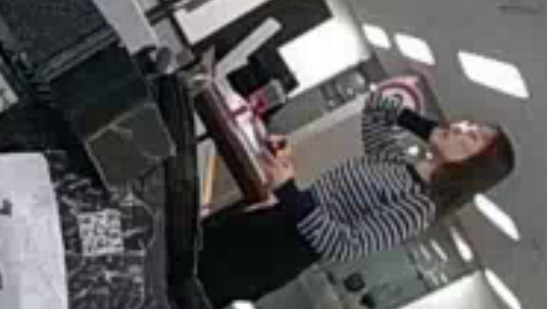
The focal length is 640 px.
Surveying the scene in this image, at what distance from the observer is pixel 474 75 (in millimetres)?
5314

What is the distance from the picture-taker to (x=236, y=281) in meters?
1.899

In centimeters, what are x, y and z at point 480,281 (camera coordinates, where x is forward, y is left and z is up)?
(739.1, -218.7, -138.1)

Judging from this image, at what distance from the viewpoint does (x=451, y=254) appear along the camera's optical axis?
745.3cm

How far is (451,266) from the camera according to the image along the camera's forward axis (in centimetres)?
743.0

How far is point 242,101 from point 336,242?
1.690ft

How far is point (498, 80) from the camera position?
5.022 meters

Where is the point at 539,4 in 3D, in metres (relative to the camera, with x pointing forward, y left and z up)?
(3.989, -1.473, 0.849)

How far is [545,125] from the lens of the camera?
4692 mm

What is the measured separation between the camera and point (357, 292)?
7490 mm

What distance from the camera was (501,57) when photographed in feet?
15.666

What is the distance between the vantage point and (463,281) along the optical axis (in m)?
7.391

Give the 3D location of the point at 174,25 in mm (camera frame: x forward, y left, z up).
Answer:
(6874, 1081, 1398)
